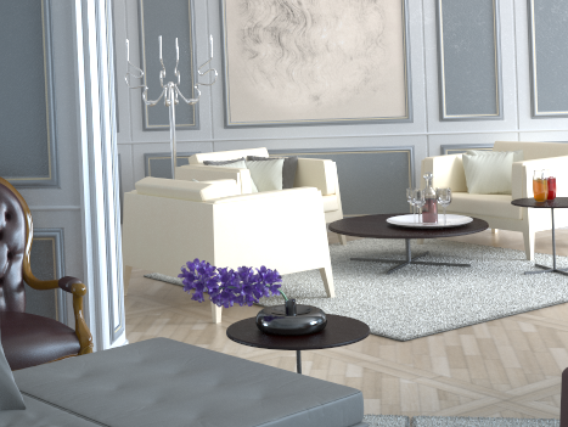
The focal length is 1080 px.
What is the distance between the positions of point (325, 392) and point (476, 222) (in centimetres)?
373

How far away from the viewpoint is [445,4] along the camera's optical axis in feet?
24.0

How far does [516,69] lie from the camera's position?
7350 mm

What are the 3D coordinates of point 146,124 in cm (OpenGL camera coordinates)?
(-97, 63, -762)

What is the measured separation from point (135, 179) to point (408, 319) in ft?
10.6

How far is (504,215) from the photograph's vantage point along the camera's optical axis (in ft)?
21.0

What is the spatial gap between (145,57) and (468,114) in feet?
7.41

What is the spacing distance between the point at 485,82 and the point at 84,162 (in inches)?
159

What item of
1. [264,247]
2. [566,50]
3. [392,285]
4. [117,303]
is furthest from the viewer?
[566,50]

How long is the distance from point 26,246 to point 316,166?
10.7 feet

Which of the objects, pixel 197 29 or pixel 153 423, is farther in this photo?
pixel 197 29

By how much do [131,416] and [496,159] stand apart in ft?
15.5

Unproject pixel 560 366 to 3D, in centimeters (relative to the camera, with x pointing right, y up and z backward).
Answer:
(101, -56, -423)

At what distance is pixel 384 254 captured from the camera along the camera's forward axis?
6606 millimetres

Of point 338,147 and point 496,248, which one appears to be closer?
point 496,248

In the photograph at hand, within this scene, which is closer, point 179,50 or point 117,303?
point 117,303

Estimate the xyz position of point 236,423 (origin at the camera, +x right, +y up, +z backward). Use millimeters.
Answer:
(-108, -463, -2454)

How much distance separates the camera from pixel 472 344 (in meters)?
4.56

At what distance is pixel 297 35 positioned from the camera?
7446 mm

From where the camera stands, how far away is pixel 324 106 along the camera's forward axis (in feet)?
24.6

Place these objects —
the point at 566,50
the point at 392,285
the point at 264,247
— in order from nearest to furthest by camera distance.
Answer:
the point at 264,247 < the point at 392,285 < the point at 566,50

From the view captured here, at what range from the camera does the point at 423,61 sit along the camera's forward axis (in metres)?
7.40

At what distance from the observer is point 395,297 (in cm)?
542
